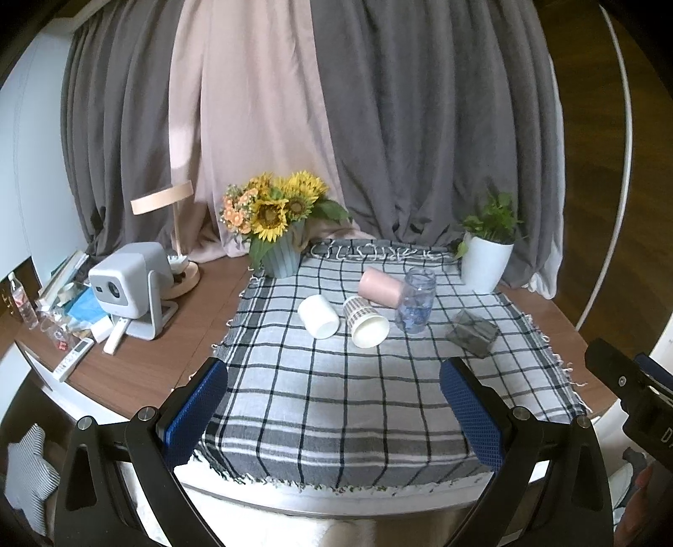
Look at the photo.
Looking at the sunflower vase @ (279, 227) and the checked cloth @ (336, 391), the camera sits closer to the checked cloth.
Looking through the camera, the pink cup @ (379, 286) is about 21.9 inches away.
From the patterned paper cup @ (364, 322) to the sunflower vase @ (279, 227) it is 10.5 inches.
The checked cloth @ (336, 391) and the white cup @ (318, 316) are 5.7 inches apart.
Of the projector @ (130, 290) and the potted plant @ (488, 248), the one farther from the camera is the potted plant.
The range from the camera to the patterned paper cup @ (364, 322) is 17.4 inches.
The distance from the camera to the spot at pixel (470, 116) is 20.7 inches.
From the lens, the wooden table @ (202, 303) is about 23.4 inches away.
